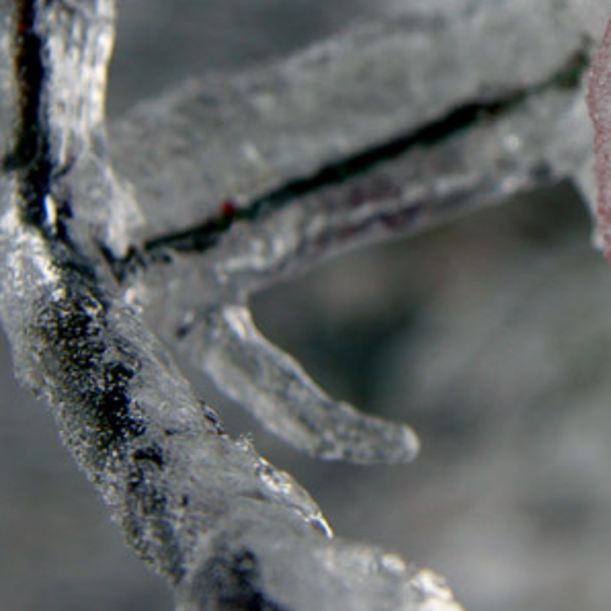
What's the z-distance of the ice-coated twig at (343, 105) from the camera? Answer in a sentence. The estimated depth of the ice-coated twig at (343, 105) from the camera is 217 mm.
